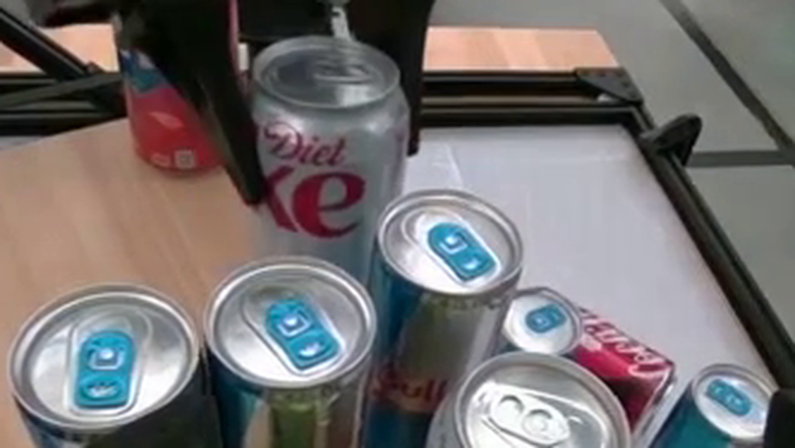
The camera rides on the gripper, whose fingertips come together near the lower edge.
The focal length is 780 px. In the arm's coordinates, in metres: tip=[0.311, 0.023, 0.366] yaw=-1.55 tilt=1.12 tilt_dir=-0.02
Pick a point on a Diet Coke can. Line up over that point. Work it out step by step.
Diet Coke can: pixel (331, 130)
Where the gripper would land: below the picture
Offset right in the picture ~ -0.038 m
Offset up in the picture ~ 0.172 m
Picture right, in the arm's axes = (cos(yaw), sin(yaw)) = (cos(-1.55), sin(-1.55)) = (0.021, -1.000)
Picture up, in the arm's axes = (-sin(yaw), cos(yaw)) = (1.000, 0.021)
Move = offset right * picture right + offset up * picture up = -0.038 * (0.021, -1.000) + 0.172 * (1.000, 0.021) = (0.171, 0.042) m
Target = tip + move = (0.311, 0.023) + (0.171, 0.042) = (0.482, 0.065) m
Length of the move = sqrt(0.171**2 + 0.042**2) = 0.176 m
Lined up before the move (within 0.02 m)? 0.176 >= 0.02, so no
